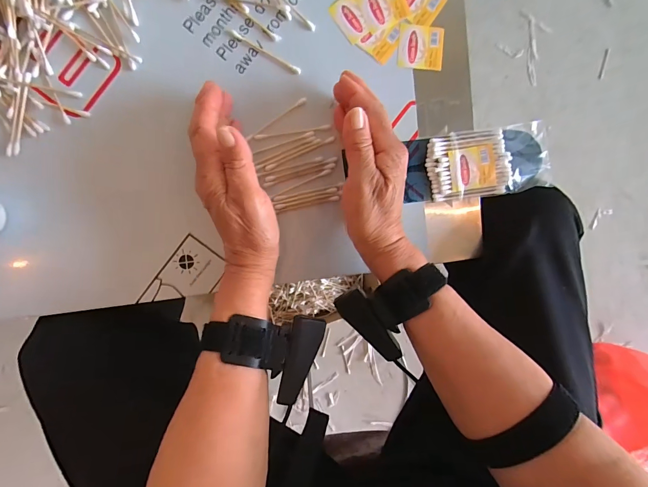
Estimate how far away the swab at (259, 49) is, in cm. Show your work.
Endpoints: (227, 30), (300, 73)
Physical size ~ 7.9 cm
Size in the image = sqrt((300 - 227)**2 + (73 - 30)**2) = 85 px
Focal length ~ 340 px
Distance from the camera = focal length * physical size / size in the image = 340 * 7.9 / 85 = 31.6 cm
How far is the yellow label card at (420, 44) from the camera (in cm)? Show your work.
Endpoints: (420, 25), (420, 69)
Physical size ~ 4.2 cm
Size in the image = 69 - 25 = 44 px
Distance from the camera = focal length * physical size / size in the image = 340 * 4.2 / 44 = 32.5 cm
